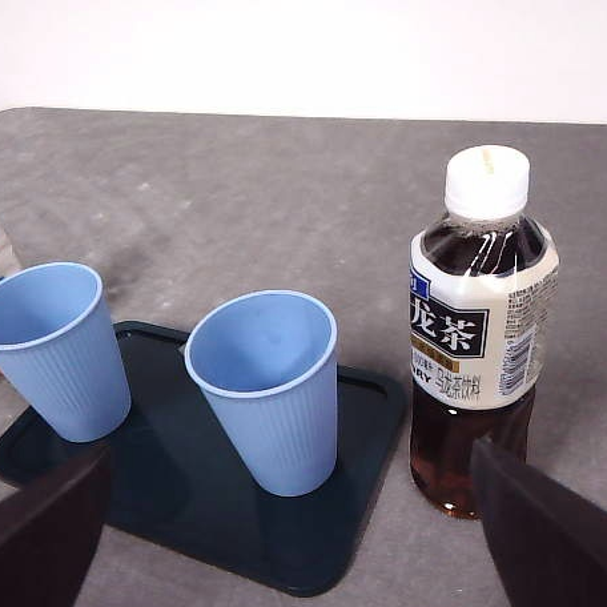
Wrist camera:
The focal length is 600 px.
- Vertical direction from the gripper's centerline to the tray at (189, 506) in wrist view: down
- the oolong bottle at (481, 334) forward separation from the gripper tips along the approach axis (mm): 122
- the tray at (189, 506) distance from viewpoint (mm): 371
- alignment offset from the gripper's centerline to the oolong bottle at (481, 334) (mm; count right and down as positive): 77, 23
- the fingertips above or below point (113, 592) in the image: above
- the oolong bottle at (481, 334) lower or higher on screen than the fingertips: higher
